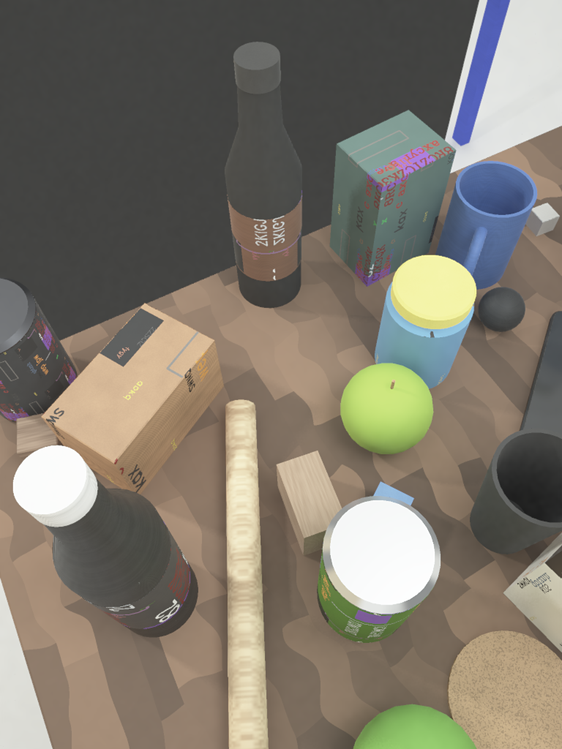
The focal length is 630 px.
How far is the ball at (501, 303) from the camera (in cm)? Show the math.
True span ≈ 3.9 cm
Edge pixels: (501, 287), (501, 331)
Span in pixels = 331 - 287 = 44 px
Depth = focal length × true span / span in pixels = 630 × 3.9 / 44 = 55.8 cm
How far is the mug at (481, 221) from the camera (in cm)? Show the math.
True span ≈ 6.7 cm
Edge pixels: (448, 206), (519, 238)
Span in pixels = √((519 - 448)² + (238 - 206)²) = 78 px
Depth = focal length × true span / span in pixels = 630 × 6.7 / 78 = 54.1 cm
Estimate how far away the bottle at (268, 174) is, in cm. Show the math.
True span ≈ 5.8 cm
Edge pixels: (225, 174), (301, 174)
Span in pixels = 301 - 225 = 76 px
Depth = focal length × true span / span in pixels = 630 × 5.8 / 76 = 48.1 cm
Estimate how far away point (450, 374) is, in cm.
54.5
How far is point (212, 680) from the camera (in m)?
0.43
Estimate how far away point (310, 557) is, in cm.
46.8
